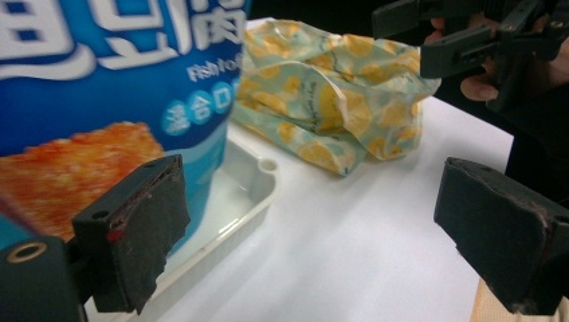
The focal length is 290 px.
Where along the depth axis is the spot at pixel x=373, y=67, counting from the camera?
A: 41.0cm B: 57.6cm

A

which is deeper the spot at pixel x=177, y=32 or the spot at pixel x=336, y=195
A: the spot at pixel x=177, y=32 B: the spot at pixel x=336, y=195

B

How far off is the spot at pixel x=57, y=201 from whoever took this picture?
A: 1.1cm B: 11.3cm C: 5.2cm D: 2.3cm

B

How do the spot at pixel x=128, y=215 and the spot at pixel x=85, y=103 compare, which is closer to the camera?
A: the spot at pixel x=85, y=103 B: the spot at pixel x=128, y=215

B

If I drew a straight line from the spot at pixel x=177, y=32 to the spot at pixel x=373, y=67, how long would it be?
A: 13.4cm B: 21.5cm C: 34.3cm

C

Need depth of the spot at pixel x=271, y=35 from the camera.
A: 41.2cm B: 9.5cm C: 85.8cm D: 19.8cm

A

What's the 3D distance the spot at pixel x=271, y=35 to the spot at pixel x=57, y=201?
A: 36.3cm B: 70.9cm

A

